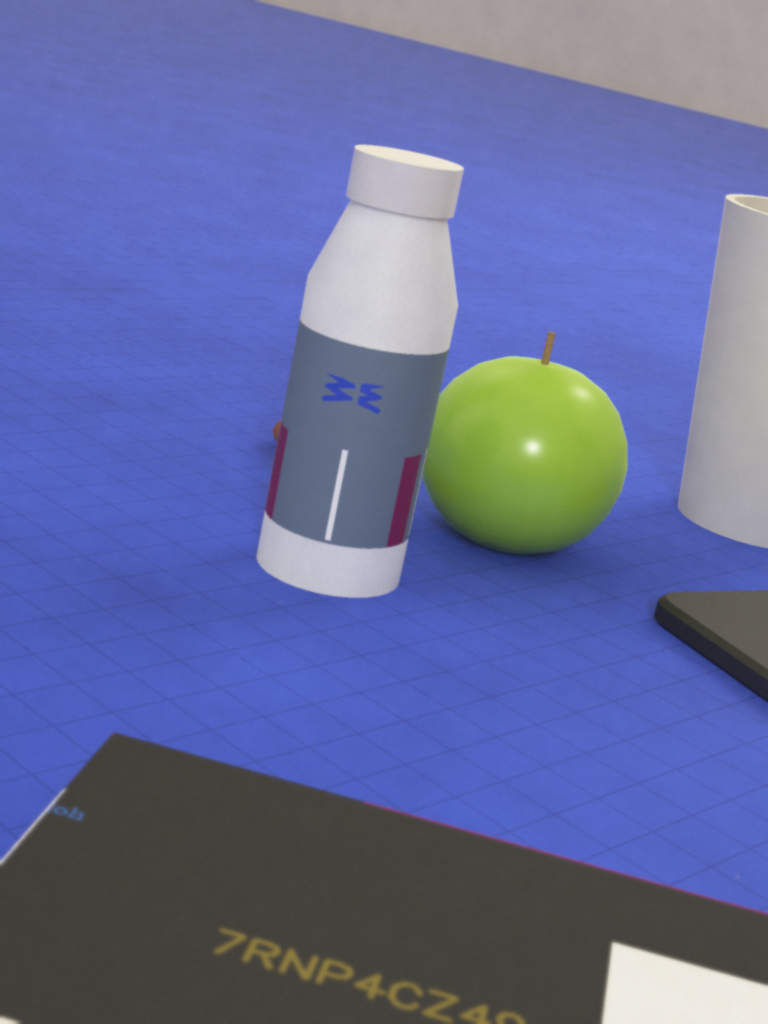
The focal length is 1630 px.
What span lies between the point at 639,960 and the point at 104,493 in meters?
0.282

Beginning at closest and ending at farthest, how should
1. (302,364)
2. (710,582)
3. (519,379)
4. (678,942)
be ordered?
(678,942) → (302,364) → (519,379) → (710,582)

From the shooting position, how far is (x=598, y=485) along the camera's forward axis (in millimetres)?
499

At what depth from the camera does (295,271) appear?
895 millimetres

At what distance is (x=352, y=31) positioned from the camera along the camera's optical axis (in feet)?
11.951

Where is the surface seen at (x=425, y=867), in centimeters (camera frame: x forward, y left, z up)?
(27.7, -0.7, -6.0)

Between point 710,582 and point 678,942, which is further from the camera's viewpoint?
point 710,582

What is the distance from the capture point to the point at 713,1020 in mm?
251

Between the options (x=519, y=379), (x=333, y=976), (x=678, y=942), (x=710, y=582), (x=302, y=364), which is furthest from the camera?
(x=710, y=582)

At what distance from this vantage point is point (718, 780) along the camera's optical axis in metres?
0.396

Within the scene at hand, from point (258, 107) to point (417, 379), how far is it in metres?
1.304

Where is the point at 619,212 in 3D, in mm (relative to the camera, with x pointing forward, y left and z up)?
(1440, -207, 264)

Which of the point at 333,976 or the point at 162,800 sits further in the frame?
the point at 162,800

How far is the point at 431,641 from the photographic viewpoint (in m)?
0.442

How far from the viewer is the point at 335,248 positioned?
1.444 feet

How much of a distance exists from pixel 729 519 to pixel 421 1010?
370mm

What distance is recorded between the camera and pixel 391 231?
0.433 m

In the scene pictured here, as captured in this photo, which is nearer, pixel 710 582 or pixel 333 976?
pixel 333 976

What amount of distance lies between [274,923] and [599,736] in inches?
6.66

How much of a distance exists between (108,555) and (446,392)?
4.83 inches

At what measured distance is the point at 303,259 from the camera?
93.4 centimetres

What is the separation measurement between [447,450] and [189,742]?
16.8 cm

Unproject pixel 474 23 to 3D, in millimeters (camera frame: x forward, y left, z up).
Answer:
(3700, -205, 1106)
